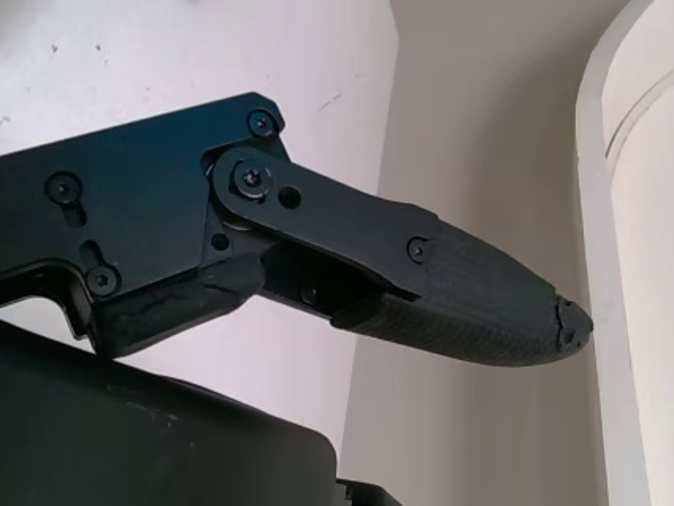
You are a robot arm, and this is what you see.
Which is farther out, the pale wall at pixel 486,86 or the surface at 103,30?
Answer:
the pale wall at pixel 486,86
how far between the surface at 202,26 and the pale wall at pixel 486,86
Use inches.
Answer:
23.1 inches
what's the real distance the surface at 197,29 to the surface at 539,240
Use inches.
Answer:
20.2 inches
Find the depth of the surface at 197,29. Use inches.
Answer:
15.0 inches
